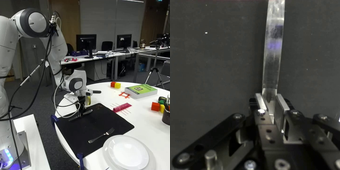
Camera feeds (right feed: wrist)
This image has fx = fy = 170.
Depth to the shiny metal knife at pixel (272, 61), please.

Looks like 15.6 centimetres.

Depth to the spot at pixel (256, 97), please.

Looks like 16.4 centimetres.

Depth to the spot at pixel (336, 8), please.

Looks like 17.0 centimetres.

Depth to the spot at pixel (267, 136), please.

Looks like 9.6 centimetres.

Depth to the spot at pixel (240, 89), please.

Looks like 18.9 centimetres.

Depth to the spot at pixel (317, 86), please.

Looks like 19.3 centimetres.

